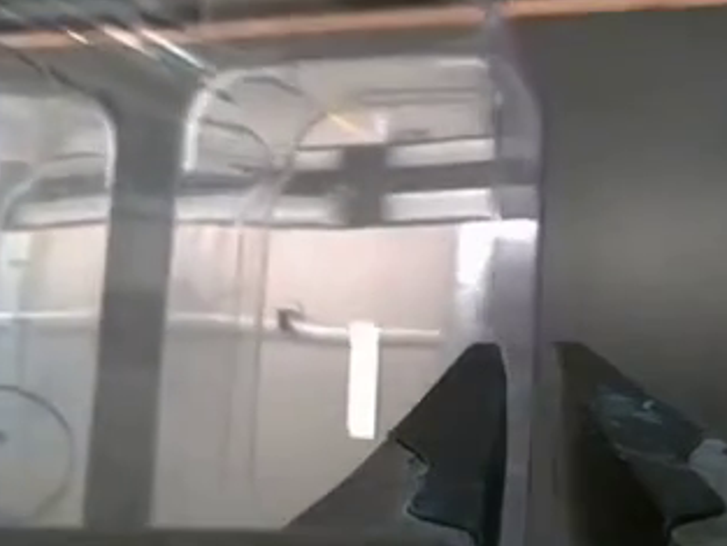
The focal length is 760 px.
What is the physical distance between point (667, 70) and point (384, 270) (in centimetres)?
12.0

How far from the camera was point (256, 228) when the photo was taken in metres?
0.297

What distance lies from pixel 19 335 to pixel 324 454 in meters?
0.156

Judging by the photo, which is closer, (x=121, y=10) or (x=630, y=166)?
(x=630, y=166)

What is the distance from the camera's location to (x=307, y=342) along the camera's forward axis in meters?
0.286

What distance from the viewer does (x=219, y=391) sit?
30.3cm

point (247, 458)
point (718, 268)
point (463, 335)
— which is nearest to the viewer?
point (718, 268)

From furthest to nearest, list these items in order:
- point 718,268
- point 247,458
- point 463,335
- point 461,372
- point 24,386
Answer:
point 24,386, point 247,458, point 463,335, point 718,268, point 461,372

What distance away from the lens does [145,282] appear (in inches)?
12.62

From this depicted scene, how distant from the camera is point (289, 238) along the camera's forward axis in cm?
29.1

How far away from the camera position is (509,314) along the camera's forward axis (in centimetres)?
25.4

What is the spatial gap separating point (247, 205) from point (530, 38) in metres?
0.125

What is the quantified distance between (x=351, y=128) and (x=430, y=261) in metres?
0.059

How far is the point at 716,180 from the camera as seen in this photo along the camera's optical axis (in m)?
0.230

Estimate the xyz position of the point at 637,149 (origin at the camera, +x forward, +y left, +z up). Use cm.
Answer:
(24.0, -9.2, 4.1)

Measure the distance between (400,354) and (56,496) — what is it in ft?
0.552

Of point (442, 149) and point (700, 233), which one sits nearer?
point (700, 233)

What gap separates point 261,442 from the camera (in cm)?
29.4

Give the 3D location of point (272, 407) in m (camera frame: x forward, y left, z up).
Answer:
(0.292, 0.033, -0.051)

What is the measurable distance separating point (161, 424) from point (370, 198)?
0.126 metres

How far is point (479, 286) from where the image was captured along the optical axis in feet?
0.850

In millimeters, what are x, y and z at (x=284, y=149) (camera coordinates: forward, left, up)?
(293, 29, 48)

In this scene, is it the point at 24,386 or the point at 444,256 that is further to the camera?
the point at 24,386
